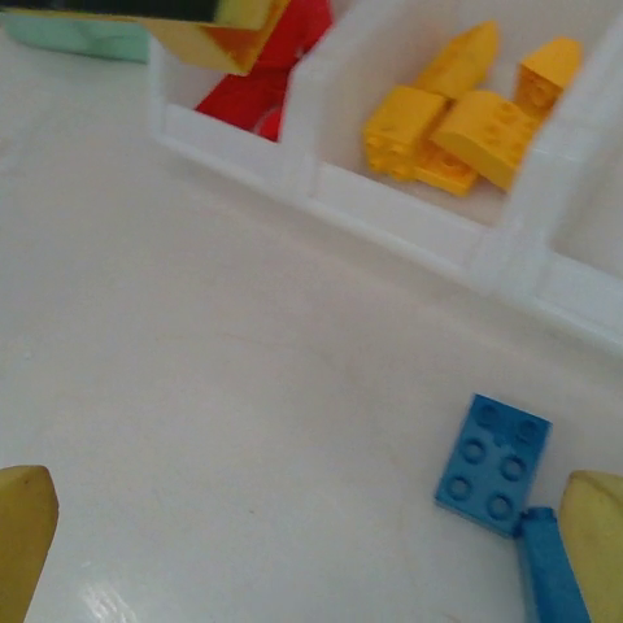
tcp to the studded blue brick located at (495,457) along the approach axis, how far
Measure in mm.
Around 87 mm.
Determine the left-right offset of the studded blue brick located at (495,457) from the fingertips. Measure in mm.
75 mm to the right.
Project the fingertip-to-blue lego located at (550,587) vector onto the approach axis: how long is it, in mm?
Around 41 mm.
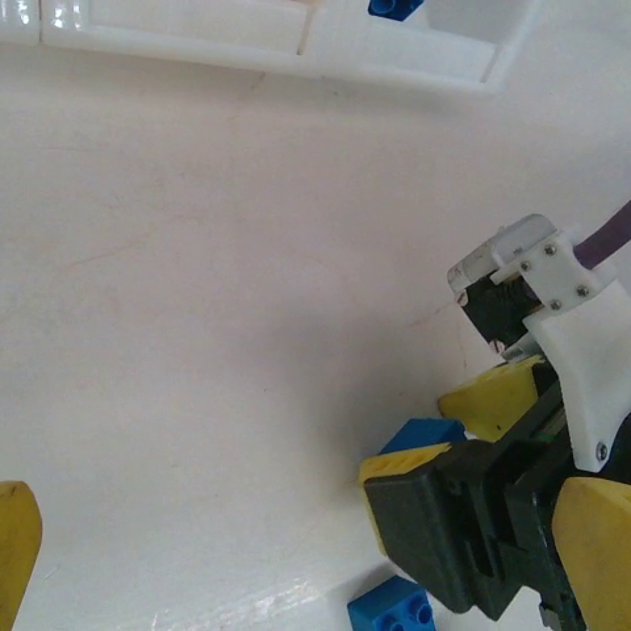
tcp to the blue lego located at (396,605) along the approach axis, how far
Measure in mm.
Around 78 mm.
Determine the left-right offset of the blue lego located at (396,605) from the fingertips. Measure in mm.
45 mm to the right.
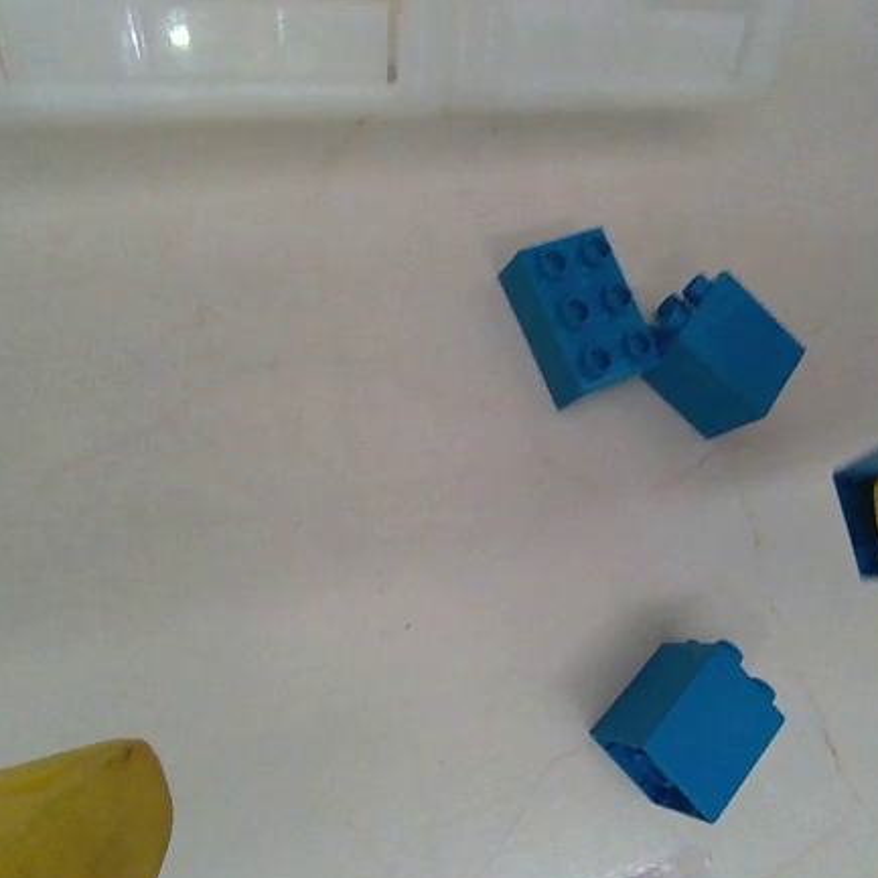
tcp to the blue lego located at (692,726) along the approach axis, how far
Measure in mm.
Around 100 mm.
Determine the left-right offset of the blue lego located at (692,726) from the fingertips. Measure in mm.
37 mm to the right.
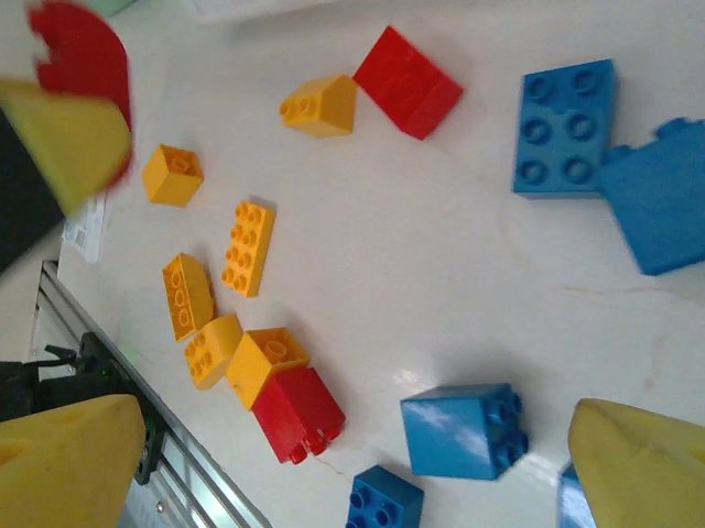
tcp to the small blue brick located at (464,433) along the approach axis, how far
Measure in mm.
Around 53 mm.
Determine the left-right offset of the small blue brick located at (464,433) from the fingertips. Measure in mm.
43 mm to the right.
